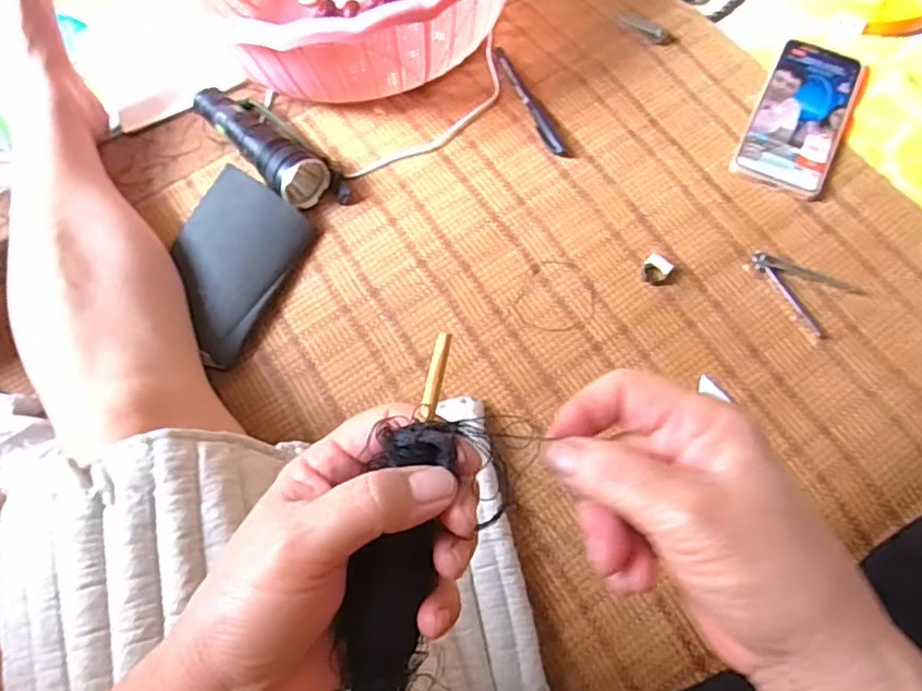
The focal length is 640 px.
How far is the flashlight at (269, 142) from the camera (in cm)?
57.0
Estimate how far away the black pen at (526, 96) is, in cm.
58.4
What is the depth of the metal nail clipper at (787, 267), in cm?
51.7
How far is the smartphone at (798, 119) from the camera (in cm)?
57.5
